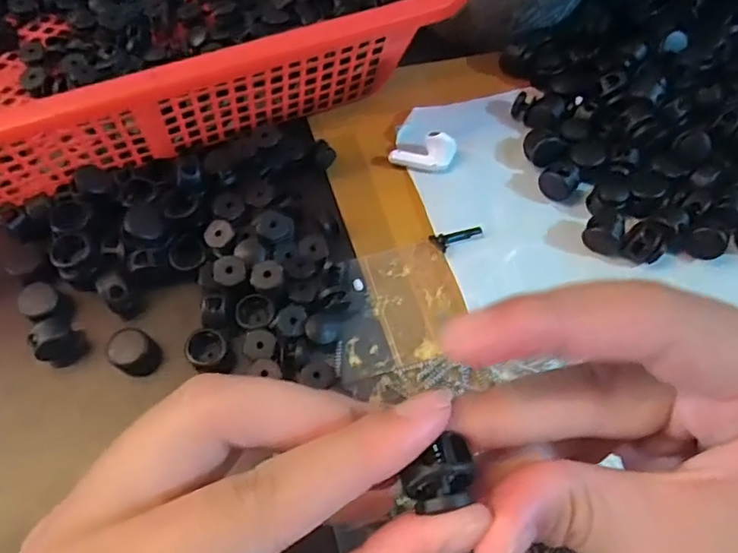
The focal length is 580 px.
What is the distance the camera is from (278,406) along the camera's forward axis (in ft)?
0.431

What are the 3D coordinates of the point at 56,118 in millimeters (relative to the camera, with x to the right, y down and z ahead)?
(-117, -59, 216)

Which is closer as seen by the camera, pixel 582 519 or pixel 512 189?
pixel 582 519

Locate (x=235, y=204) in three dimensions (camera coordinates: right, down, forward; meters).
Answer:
(-0.059, -0.032, 0.254)

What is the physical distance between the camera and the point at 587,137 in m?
0.286

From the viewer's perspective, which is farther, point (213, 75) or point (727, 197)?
point (727, 197)

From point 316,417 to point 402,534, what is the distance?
0.031m

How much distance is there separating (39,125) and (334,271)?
0.125 meters

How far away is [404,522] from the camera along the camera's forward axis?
0.126 metres

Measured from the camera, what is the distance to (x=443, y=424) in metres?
0.128

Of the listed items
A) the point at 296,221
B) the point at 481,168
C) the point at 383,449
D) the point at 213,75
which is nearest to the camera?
the point at 383,449

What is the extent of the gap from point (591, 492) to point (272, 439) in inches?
2.87

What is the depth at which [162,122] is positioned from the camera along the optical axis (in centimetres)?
24.9

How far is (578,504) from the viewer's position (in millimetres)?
129

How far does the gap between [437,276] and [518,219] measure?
0.173 ft

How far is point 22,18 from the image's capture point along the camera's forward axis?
31.6 centimetres

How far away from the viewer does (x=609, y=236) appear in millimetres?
258

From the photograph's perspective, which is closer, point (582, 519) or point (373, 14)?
point (582, 519)

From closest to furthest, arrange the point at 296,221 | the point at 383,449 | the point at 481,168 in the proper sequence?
the point at 383,449 < the point at 296,221 < the point at 481,168

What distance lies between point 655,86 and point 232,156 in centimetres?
20.3

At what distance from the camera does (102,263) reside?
0.250 m

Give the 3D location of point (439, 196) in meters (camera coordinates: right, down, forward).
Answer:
(0.034, -0.039, 0.278)

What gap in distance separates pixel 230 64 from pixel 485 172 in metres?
0.132
